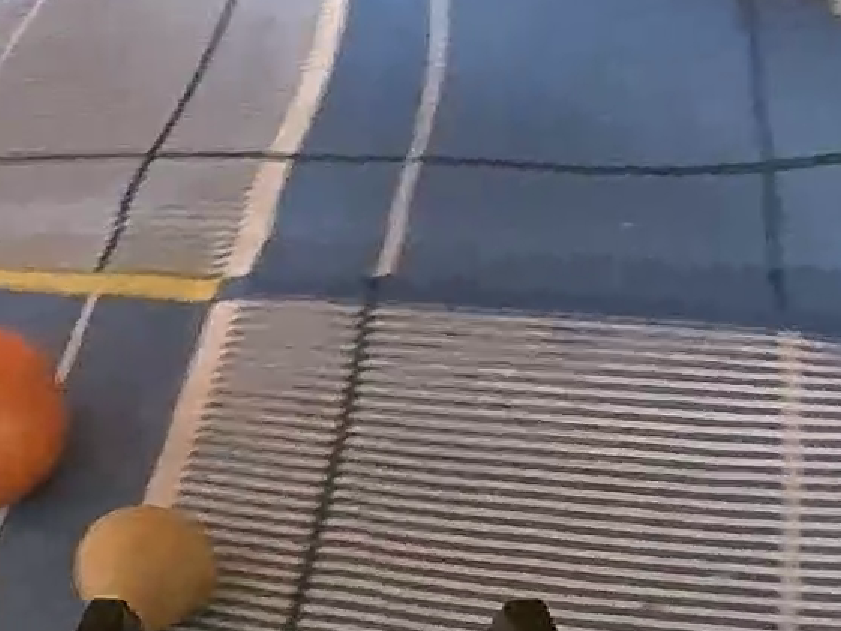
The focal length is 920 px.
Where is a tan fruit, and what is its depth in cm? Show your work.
Location: (147, 562)
Edges: (87, 531), (213, 594)
Span in the image = √((213 − 87)² + (594 − 531)²) = 141 px
Real span ≈ 2.7 cm
Depth = focal length × real span / span in the image = 920 × 2.7 / 141 = 17.6 cm
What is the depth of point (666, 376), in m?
0.186
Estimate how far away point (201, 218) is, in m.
0.247
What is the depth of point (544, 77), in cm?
24.1
